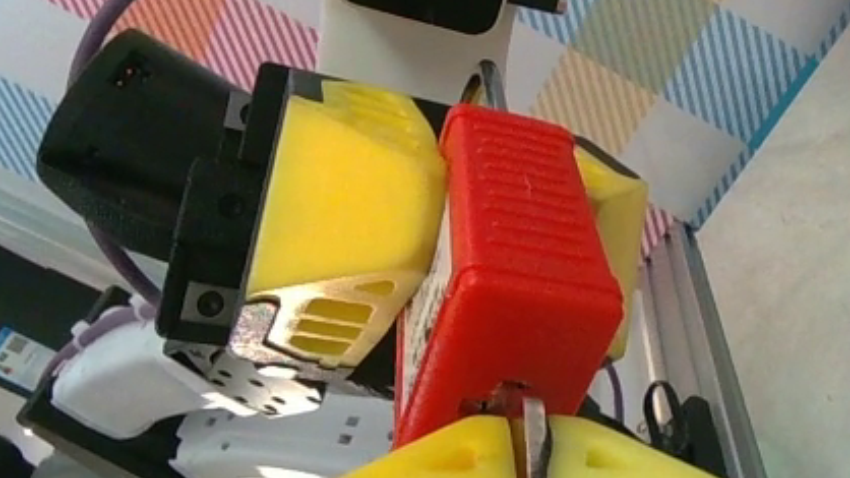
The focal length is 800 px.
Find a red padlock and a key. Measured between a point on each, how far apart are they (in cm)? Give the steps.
Red padlock: at (515, 259), depth ≈ 9.4 cm
Key: at (531, 428), depth ≈ 8.5 cm
Gap across the image ≈ 1.7 cm
Depth gap = 9.4 - 8.5 = 0.9 cm
Total distance = √(gap across the image² + depth gap²) = √(1.7² + 0.9²) = 1.9 cm
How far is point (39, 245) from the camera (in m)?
0.732
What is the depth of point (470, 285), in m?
0.090
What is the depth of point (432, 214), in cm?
11.5
